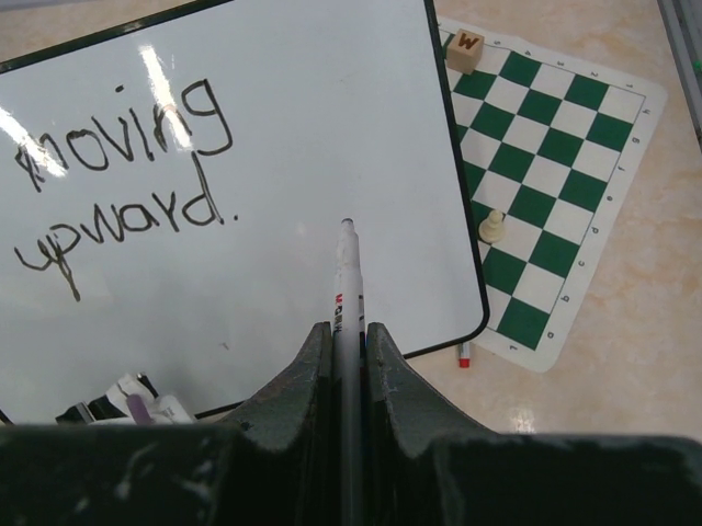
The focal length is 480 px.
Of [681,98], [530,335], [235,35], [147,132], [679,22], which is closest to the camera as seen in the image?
[235,35]

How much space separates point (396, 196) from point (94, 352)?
0.867 ft

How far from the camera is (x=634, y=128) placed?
467 mm

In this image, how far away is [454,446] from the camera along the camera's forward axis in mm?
32

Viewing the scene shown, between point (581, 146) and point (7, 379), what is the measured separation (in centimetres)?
55.5

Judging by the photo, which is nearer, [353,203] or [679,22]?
[353,203]

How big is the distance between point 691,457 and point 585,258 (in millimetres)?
444

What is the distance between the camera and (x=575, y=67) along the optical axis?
1.646 ft

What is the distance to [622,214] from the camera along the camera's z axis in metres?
0.44

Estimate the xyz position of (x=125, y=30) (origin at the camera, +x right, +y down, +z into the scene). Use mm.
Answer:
(-134, -139, 286)

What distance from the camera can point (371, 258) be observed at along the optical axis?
36.0 centimetres

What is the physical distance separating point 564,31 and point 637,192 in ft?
0.69

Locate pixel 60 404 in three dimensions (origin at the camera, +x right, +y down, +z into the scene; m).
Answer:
(-0.240, 0.118, 0.396)

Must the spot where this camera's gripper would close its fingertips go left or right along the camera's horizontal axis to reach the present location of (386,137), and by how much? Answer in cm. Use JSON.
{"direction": "right", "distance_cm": 2.3}

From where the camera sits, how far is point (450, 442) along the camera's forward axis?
33 mm

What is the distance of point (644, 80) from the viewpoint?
484 millimetres

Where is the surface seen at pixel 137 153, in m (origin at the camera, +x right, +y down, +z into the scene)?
(-0.140, -0.072, 0.316)

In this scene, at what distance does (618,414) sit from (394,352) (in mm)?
364

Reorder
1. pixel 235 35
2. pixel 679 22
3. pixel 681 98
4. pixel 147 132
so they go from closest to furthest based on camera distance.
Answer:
pixel 235 35
pixel 147 132
pixel 681 98
pixel 679 22

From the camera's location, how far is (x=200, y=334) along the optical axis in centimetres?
37.7

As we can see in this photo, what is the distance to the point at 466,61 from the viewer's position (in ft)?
1.65

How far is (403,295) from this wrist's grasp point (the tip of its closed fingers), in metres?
0.23

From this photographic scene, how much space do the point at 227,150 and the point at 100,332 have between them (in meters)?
0.18

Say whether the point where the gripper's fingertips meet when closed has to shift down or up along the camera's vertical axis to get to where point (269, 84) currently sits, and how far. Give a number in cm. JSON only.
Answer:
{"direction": "up", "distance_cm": 13.4}

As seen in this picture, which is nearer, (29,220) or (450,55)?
(29,220)

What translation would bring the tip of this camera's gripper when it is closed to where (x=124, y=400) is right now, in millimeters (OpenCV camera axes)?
(-134, 60, 133)

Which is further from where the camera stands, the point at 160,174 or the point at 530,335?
the point at 530,335
